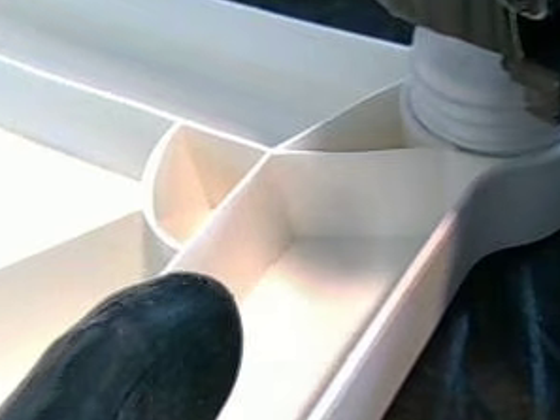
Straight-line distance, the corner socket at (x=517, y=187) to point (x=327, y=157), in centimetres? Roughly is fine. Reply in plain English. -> About 4 centimeters.
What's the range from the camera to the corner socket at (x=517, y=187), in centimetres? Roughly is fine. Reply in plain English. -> I'd say 16 centimeters.
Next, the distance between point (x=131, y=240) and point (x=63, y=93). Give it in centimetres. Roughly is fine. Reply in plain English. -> Straight line: 6 centimeters.
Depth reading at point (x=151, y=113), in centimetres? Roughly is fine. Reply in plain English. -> 19 centimeters, roughly.
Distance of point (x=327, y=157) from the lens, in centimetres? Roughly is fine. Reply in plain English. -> Around 17 centimeters.
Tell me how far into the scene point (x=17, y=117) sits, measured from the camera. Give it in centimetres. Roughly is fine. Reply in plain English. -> I'd estimate 23 centimeters.
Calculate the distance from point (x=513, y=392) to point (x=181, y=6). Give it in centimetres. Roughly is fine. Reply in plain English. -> I'd say 15 centimeters.
